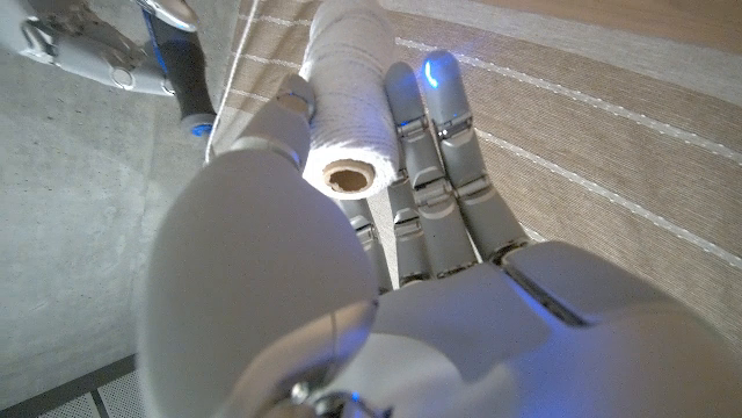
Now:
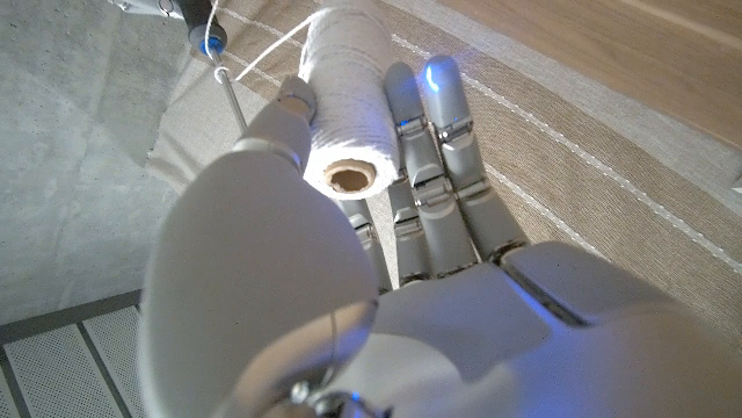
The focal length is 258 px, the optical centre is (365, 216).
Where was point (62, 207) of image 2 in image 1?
[130, 260]
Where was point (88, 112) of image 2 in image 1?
[143, 172]
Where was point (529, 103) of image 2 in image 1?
[574, 80]
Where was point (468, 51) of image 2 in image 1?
[494, 39]
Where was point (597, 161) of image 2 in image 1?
[674, 129]
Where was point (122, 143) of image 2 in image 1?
[172, 194]
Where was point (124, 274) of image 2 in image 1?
hidden
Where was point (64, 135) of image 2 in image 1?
[126, 196]
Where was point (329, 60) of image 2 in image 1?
moved
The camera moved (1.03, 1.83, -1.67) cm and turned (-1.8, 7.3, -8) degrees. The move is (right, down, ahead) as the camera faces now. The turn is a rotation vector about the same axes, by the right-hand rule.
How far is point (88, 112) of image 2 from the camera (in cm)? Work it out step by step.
Match in image 1: (143, 172)
Lens distortion: small, but non-square pixels can throw off triangulation
Depth by eye ~ 80.8 cm
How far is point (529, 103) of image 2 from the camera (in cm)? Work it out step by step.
Match in image 1: (574, 80)
Lens distortion: small, but non-square pixels can throw off triangulation
Depth by eye ~ 48.2 cm
